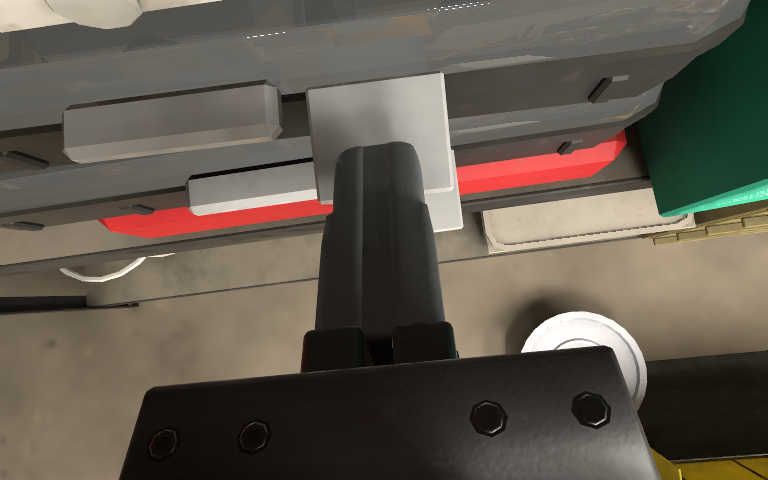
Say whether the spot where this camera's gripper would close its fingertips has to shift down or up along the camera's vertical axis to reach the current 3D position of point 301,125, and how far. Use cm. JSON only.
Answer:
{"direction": "up", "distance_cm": 2.5}

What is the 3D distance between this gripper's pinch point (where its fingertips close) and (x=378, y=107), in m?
0.02

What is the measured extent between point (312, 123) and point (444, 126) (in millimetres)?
38

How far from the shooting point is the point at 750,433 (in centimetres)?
102.9

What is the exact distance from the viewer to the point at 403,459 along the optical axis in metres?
0.06

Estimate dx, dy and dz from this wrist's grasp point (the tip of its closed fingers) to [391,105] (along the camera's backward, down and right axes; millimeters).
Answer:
(-12, -20, 3)

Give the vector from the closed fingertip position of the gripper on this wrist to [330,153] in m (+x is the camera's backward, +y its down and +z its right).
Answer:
(-0.014, -0.006, -0.014)

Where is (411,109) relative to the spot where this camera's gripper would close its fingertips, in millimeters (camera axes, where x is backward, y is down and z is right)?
(-11, -18, 9)

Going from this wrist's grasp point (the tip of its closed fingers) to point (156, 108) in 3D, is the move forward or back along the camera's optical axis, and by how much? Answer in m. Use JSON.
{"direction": "forward", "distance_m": 0.021}

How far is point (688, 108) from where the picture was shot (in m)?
0.25

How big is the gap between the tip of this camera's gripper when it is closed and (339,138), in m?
0.02

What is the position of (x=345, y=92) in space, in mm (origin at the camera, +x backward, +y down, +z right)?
(-141, -42, -11)

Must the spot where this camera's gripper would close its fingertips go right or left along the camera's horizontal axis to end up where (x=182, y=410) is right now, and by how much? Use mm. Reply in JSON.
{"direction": "left", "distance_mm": 28}

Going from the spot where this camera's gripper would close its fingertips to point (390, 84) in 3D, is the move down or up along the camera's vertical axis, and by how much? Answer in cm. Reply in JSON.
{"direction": "up", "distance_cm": 2.6}

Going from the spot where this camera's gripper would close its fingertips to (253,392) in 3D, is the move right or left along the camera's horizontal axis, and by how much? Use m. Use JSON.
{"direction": "left", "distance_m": 0.018}

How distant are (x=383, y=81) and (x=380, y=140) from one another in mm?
17

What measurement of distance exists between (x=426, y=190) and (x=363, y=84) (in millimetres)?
35

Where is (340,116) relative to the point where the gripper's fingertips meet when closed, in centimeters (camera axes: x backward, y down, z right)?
(-1.3, -1.7, -1.1)

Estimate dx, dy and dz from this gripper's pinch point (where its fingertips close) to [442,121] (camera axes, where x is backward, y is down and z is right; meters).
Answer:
(-0.011, -0.015, 0.018)

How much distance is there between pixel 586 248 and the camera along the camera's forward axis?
1.10 meters
